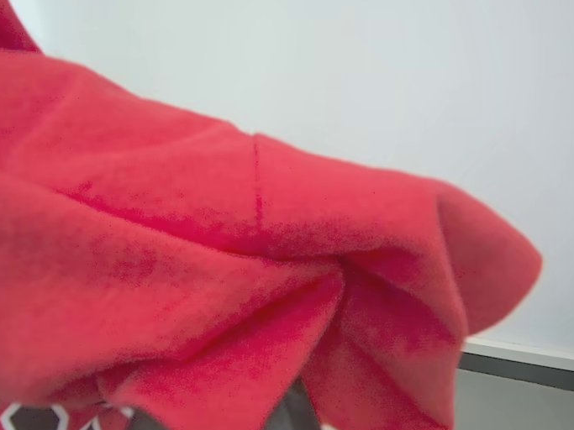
What's the 3D distance the spot at (155, 44) to the spot at (297, 81)? (in mm) No need to be exact. Digits only. 288
Which sits closer to the camera, the spot at (483, 183) or the spot at (161, 44), in this frame? spot at (483, 183)
Guess how far the spot at (297, 81) is from the lens. (in mm) No need to be exact. Digits only. 674
Measure how far the spot at (202, 14) and the spot at (161, 44) are from each other. (in mm) No need to be exact. Digits only. 107
For this image, determine the depth of the spot at (155, 44). (in mm) No need to be exact. Digits only. 752
